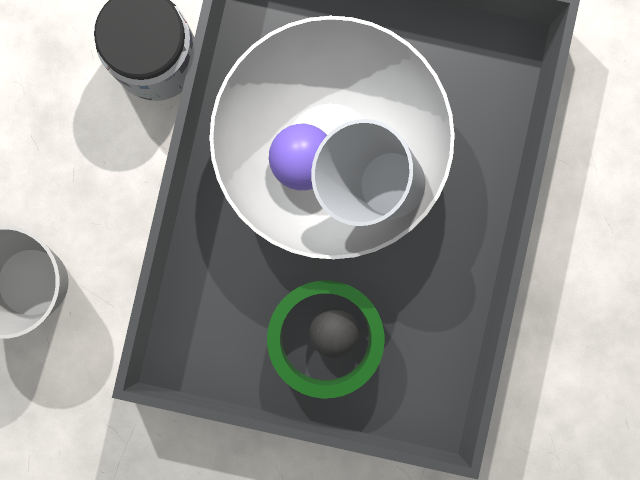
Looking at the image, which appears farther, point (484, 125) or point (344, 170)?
point (484, 125)

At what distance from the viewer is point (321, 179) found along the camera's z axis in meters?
0.799

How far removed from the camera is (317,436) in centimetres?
80.9

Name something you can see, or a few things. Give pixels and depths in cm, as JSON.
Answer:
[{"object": "cup", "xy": [366, 174], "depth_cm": 85.5}]

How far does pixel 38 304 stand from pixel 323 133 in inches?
11.43

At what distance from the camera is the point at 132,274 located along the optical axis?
88.9cm

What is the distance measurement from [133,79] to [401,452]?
37.0 cm

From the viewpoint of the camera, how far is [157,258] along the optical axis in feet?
2.743

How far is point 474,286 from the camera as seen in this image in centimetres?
88.6

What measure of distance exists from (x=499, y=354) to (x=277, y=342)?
18.1cm

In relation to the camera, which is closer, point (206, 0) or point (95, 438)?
point (206, 0)

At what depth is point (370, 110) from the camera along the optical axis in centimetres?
88.7

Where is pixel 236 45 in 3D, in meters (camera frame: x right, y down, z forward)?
(-0.074, -0.172, 0.895)

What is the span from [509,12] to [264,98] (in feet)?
0.746

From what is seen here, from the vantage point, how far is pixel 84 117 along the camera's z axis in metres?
0.895

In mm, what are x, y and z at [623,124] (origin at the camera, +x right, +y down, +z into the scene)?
(269, -102, 896)

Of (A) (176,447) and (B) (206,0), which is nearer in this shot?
(B) (206,0)

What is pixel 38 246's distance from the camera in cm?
85.8
